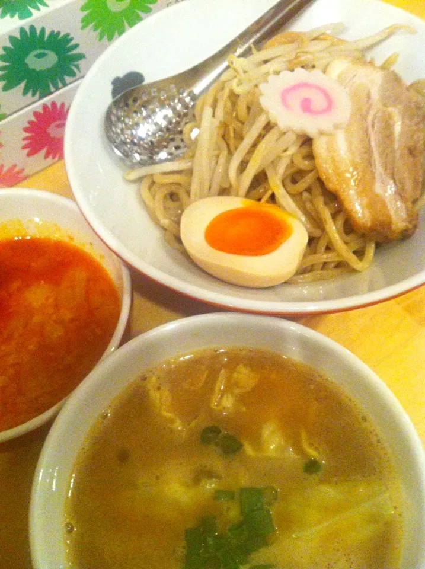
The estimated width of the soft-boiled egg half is 3.7 centimetres.
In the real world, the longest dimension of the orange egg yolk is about 3.8 centimetres.
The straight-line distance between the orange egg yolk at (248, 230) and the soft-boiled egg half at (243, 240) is 0.6 centimetres.
